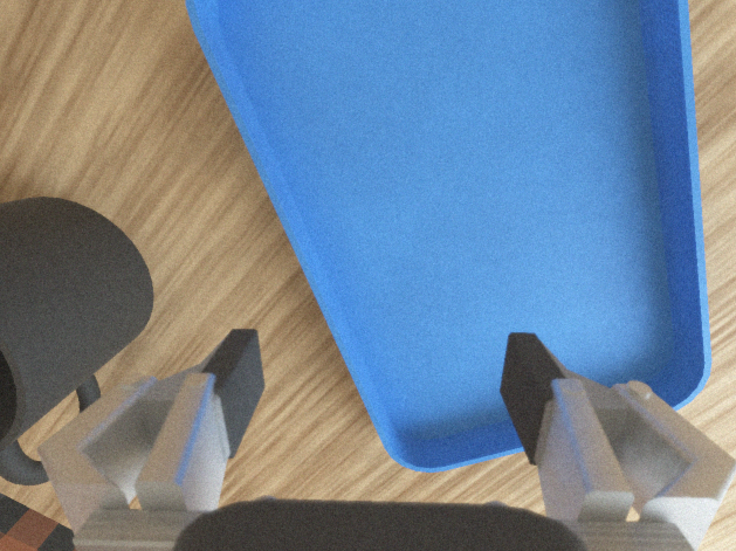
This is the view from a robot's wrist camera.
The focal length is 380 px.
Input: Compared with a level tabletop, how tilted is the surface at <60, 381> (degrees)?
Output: 90
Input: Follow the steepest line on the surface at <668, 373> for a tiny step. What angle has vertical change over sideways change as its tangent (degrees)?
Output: 89
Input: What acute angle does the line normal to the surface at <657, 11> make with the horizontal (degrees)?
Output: 0
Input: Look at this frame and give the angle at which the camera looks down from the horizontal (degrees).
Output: 69
